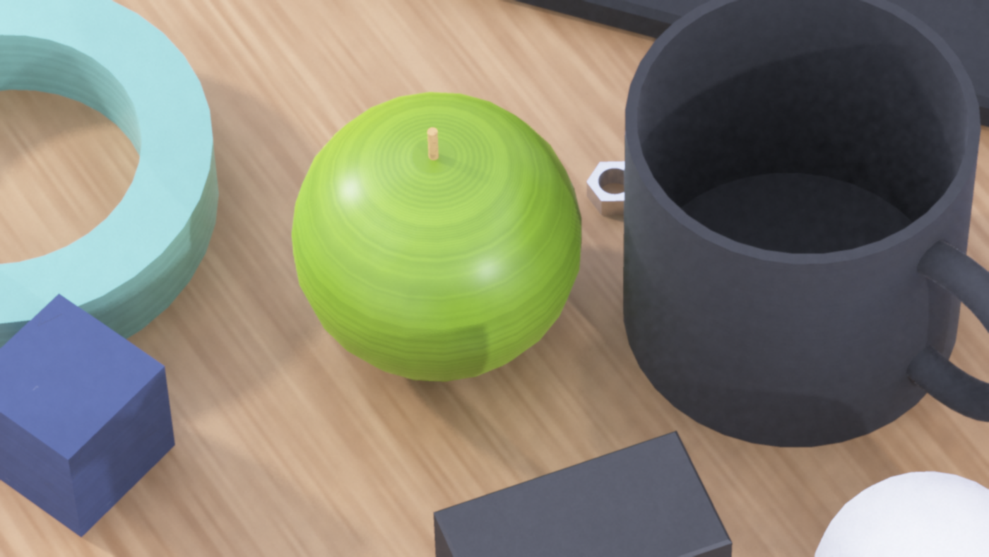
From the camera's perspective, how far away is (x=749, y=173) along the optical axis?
1.218 m

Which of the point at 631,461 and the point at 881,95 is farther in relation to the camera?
the point at 881,95

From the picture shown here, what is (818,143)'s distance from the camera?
120.7cm

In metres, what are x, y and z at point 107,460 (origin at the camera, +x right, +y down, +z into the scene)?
(-0.097, 0.046, 1.150)

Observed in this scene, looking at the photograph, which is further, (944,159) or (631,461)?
(944,159)

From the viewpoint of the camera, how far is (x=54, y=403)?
114.1 centimetres

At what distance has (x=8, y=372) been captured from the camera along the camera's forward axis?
1147 millimetres

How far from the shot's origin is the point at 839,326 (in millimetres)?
1130

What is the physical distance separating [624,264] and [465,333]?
54 mm

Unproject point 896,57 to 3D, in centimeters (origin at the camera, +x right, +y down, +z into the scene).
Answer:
(10.2, -5.6, 116.4)

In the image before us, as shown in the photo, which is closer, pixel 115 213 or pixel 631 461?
pixel 631 461

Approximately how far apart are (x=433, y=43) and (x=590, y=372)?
0.117 m

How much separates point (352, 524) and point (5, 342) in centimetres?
10.2

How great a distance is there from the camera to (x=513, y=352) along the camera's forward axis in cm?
116.0

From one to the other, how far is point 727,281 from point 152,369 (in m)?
0.147

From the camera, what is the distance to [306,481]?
117.0 cm

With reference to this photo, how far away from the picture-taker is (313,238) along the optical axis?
1152mm
